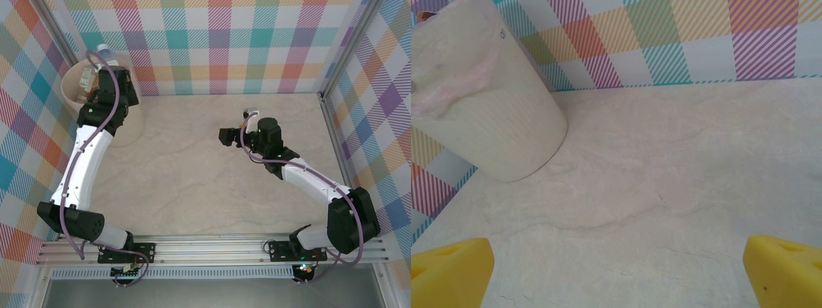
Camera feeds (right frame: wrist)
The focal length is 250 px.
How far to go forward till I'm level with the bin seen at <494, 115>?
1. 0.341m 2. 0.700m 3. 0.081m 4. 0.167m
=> 1
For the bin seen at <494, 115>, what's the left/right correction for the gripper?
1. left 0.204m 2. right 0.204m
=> 1
